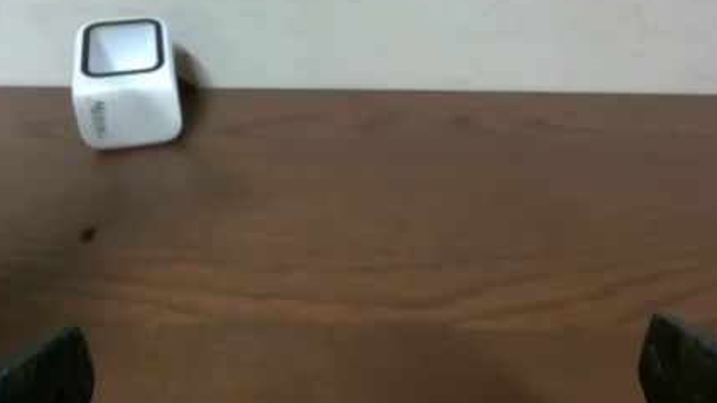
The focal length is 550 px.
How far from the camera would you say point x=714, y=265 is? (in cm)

37.1

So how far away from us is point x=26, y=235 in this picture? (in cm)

39.1

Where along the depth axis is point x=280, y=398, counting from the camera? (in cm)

28.4

